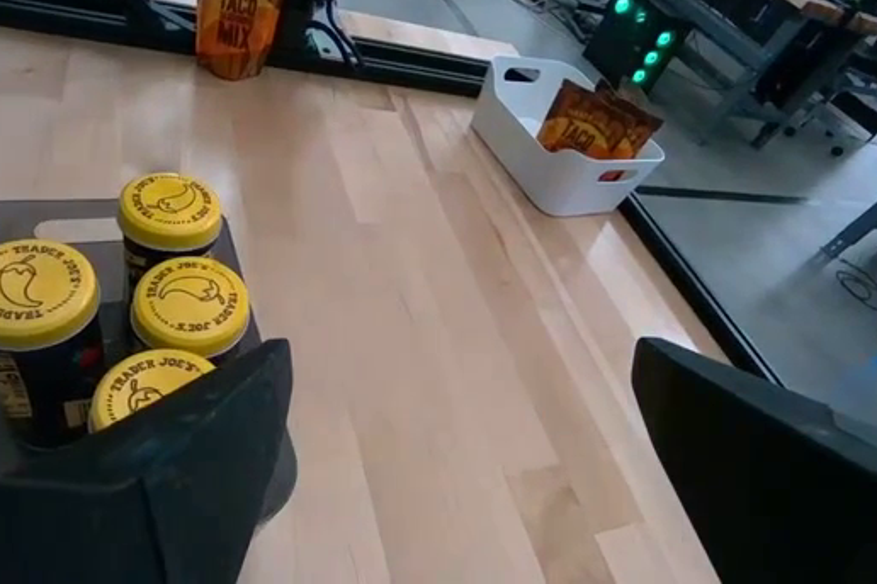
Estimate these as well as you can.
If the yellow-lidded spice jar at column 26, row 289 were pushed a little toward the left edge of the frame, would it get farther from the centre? yes
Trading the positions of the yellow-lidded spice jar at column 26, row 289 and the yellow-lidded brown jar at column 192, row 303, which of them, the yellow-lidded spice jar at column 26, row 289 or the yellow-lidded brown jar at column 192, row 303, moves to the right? the yellow-lidded spice jar
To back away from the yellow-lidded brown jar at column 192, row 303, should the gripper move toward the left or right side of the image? right
